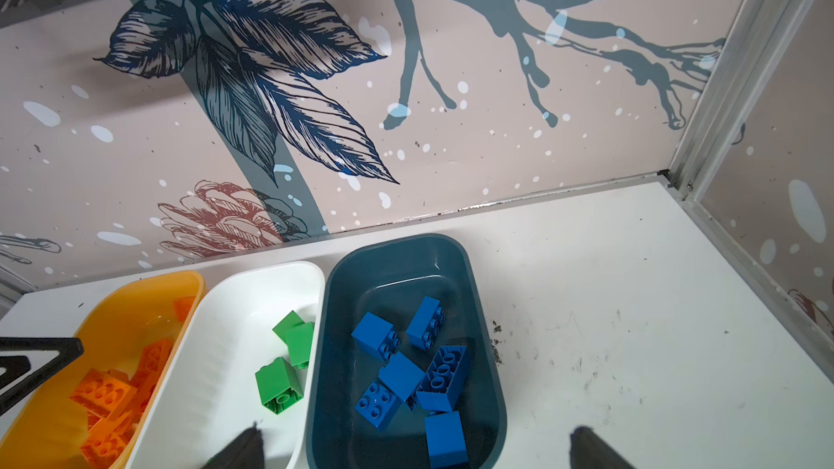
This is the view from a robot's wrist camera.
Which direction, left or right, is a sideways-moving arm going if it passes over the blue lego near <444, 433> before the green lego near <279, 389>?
left
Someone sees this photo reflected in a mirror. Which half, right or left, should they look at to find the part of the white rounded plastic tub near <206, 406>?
right
